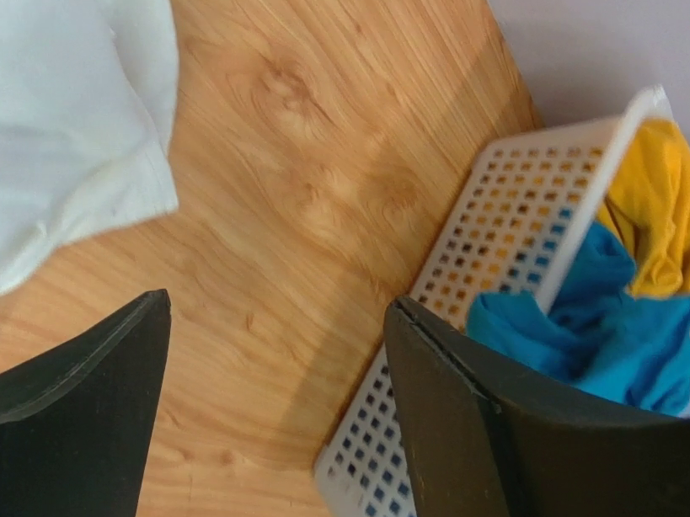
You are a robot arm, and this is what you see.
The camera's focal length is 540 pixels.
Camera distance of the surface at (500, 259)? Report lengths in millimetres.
337 mm
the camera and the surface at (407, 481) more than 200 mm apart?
yes
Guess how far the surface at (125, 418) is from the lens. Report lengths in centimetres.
10.5 cm
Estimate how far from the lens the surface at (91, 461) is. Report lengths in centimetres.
8.6 cm
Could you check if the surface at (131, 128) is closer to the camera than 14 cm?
no
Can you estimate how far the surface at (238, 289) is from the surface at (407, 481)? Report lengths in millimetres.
139 mm
